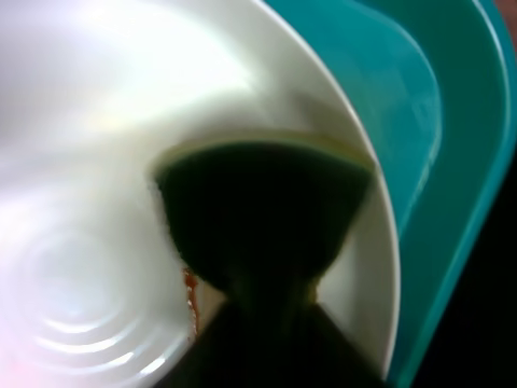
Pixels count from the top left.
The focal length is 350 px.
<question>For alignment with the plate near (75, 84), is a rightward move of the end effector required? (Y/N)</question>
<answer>N.</answer>
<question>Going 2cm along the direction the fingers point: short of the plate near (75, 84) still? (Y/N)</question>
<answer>Y.</answer>
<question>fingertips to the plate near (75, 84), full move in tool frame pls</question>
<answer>Left 5.9cm, up 5.7cm, forward 3.7cm.</answer>
